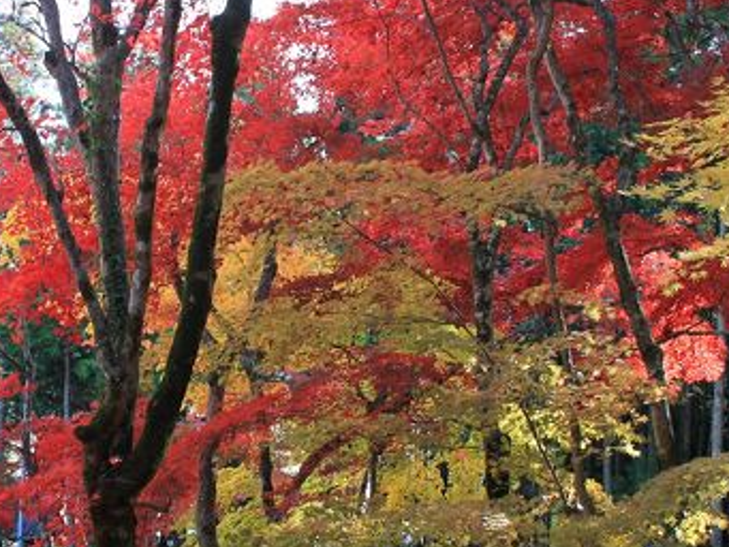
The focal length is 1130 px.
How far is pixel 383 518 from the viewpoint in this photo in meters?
8.22

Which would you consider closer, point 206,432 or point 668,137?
point 668,137

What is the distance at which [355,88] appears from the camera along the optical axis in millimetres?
11584

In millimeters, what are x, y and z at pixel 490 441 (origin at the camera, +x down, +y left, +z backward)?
(1437, -1070, -9812)

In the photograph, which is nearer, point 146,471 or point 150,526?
point 146,471

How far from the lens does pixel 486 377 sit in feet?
28.1

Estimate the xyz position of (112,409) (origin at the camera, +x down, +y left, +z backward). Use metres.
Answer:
(0.79, 1.47, -6.48)

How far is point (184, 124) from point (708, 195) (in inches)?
194

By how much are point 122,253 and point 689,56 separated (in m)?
5.75

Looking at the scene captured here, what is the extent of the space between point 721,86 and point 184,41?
448 cm

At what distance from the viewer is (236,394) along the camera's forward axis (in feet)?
42.2

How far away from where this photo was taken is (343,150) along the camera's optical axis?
38.4 feet

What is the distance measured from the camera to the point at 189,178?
390 inches

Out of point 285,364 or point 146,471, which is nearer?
point 146,471

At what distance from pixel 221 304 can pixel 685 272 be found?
191 inches

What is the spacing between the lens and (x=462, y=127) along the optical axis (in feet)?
41.7

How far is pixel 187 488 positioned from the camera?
1067cm

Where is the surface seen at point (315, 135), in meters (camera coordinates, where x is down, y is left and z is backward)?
(-1.42, 0.51, -11.75)

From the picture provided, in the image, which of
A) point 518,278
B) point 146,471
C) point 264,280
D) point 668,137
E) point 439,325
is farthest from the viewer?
point 518,278

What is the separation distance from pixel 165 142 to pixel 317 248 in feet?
5.56

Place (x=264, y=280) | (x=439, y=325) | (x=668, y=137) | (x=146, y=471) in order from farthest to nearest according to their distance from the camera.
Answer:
(x=264, y=280) > (x=439, y=325) > (x=668, y=137) > (x=146, y=471)

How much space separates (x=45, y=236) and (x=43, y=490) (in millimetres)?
2345

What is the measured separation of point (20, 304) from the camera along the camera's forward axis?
421 inches
